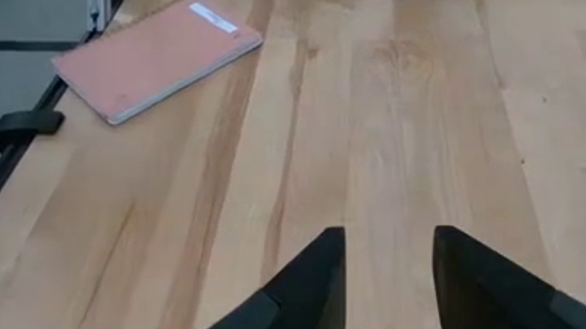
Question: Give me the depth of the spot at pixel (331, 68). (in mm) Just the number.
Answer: 478

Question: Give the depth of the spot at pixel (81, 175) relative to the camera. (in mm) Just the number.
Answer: 414

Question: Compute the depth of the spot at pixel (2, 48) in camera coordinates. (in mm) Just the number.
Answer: 2071

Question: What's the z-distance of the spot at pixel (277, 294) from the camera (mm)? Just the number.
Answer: 74

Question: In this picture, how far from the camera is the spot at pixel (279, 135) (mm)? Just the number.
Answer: 424

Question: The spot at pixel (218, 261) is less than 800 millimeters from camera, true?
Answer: Yep.

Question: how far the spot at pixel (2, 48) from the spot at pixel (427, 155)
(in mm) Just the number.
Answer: 2139

